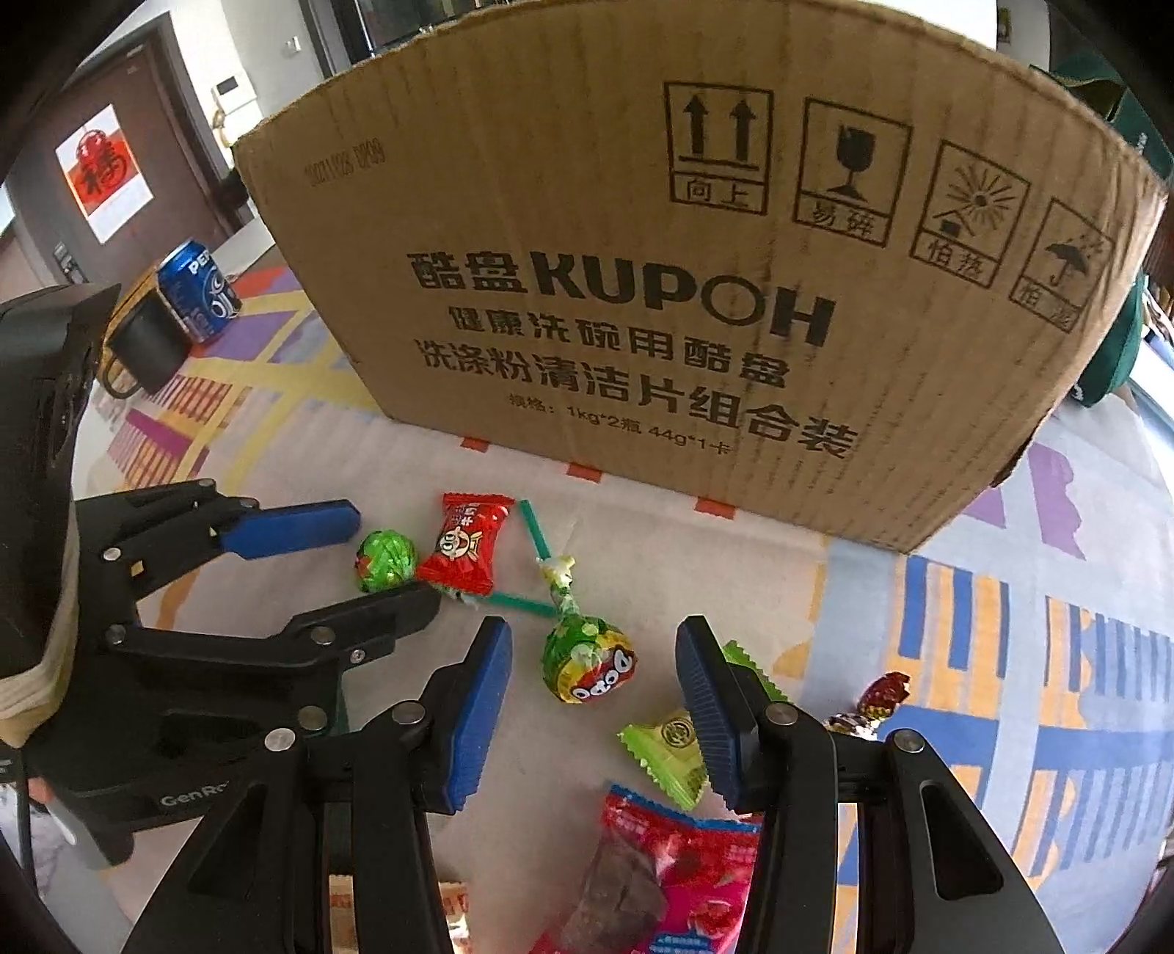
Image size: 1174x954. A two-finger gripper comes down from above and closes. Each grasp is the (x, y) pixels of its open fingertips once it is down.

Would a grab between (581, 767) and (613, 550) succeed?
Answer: No

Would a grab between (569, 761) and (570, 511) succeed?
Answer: No

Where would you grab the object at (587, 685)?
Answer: [[488, 651], [702, 641]]

